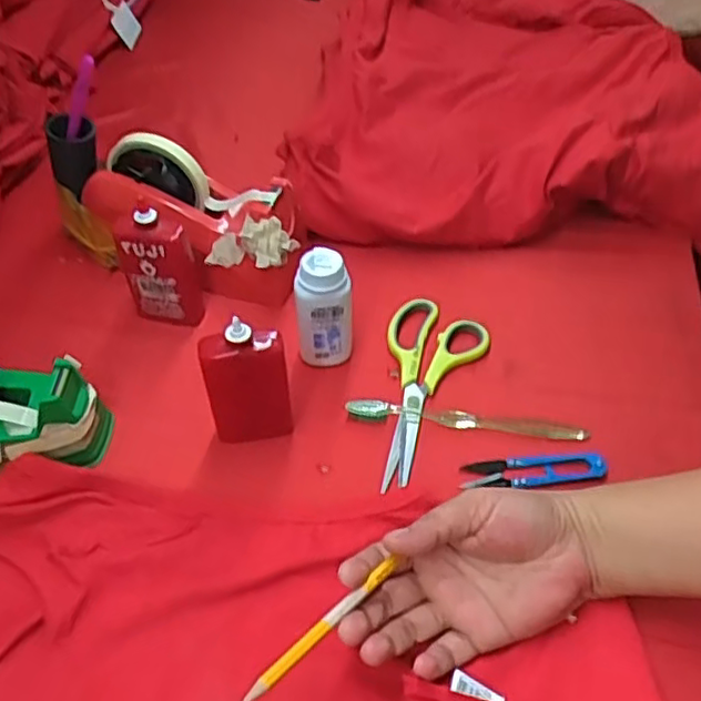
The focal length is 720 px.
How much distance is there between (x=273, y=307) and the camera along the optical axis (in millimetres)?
637

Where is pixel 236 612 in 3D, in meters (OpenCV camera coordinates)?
(-0.072, 0.166, 0.456)

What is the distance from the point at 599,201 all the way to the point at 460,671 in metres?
0.449

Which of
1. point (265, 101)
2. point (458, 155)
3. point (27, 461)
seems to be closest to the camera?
point (27, 461)

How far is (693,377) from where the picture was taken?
0.580 meters

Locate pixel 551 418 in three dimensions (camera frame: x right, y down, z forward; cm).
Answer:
(15.5, 5.2, 55.3)

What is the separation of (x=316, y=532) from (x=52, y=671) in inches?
7.05

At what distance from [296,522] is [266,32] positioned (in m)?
0.725

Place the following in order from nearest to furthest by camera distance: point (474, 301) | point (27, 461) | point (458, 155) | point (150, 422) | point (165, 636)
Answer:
1. point (165, 636)
2. point (27, 461)
3. point (150, 422)
4. point (474, 301)
5. point (458, 155)

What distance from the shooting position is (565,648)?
1.433 ft

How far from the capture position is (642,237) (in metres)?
0.686

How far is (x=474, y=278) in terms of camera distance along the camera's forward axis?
0.652 metres

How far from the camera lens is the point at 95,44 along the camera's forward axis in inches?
35.45

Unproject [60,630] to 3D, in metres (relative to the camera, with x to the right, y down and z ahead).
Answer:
(-0.179, 0.173, 0.444)

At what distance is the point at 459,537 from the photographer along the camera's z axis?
1.445ft

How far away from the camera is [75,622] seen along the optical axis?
44.7cm

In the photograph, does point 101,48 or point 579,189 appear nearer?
point 579,189

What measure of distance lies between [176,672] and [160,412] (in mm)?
204

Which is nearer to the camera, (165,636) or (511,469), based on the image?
(165,636)

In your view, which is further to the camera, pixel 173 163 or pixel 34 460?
pixel 173 163

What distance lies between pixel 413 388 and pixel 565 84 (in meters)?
0.456

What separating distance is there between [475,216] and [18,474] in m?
0.429

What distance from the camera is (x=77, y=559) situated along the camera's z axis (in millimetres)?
473
